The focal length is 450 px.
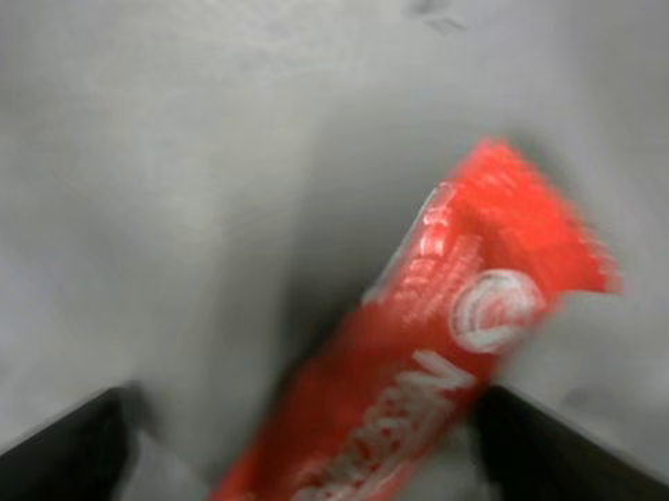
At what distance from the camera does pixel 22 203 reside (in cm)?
8.6

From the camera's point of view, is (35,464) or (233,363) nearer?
(35,464)

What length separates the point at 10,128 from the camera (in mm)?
82

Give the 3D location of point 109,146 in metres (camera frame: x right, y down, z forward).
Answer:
(-0.043, -0.020, 0.084)

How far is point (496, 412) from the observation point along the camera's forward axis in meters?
0.092

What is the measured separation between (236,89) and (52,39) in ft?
0.112

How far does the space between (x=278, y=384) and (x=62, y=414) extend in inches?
1.93

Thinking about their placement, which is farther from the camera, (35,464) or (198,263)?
(198,263)

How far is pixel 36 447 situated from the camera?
65 millimetres

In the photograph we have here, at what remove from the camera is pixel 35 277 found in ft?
0.292

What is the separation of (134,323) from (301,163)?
4.8 cm

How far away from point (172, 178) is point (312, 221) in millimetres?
28

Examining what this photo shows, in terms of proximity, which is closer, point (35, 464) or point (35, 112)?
point (35, 464)

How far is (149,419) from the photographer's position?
9.9 centimetres

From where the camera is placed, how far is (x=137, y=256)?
0.089 m

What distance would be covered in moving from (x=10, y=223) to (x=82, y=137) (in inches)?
0.92

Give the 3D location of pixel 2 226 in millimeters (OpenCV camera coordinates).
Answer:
(-66, -5, 86)

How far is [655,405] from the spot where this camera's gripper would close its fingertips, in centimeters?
7.8

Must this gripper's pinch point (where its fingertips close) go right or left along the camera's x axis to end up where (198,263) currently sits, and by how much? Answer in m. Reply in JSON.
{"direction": "left", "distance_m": 0.022}

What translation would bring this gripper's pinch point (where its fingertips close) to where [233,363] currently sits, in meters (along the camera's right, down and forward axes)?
(-0.016, -0.010, 0.001)

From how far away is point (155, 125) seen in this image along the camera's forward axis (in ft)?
0.273

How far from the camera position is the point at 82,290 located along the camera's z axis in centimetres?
9.0

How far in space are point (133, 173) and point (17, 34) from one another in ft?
0.103

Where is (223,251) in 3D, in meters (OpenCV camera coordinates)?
(-0.022, 0.000, 0.090)
